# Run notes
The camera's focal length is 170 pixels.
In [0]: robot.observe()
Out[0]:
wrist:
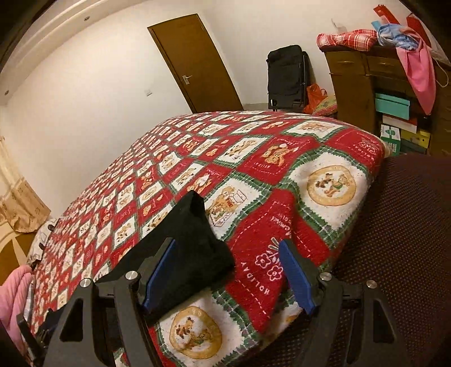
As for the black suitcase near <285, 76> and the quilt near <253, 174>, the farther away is the black suitcase.
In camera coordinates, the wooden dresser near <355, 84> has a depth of 74 centimetres.
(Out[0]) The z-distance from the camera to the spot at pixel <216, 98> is 246 centimetres.
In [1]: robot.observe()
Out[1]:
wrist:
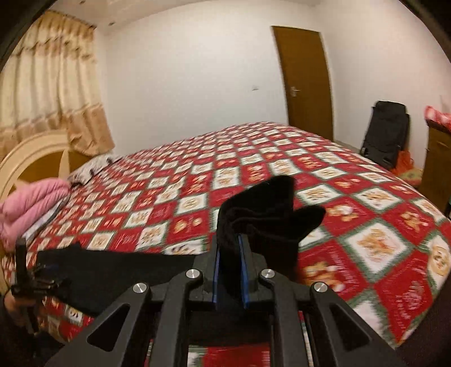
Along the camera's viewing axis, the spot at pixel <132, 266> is 26 centimetres out.
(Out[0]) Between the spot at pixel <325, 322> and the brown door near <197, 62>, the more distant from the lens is the brown door near <197, 62>.
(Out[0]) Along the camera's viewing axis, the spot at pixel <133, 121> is 196 centimetres out.
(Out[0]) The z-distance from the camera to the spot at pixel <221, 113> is 83 centimetres.
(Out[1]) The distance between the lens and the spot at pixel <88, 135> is 128 centimetres.
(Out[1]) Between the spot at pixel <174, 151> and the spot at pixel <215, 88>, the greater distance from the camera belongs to the spot at pixel <215, 88>.
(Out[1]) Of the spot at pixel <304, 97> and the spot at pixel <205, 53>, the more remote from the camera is the spot at pixel <304, 97>.
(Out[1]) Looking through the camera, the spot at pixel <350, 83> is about 165 centimetres away.
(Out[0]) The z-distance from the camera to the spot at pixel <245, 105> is 278 centimetres.
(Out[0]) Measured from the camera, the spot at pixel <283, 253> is 10 centimetres away.
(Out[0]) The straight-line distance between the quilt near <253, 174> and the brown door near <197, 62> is 274 centimetres.
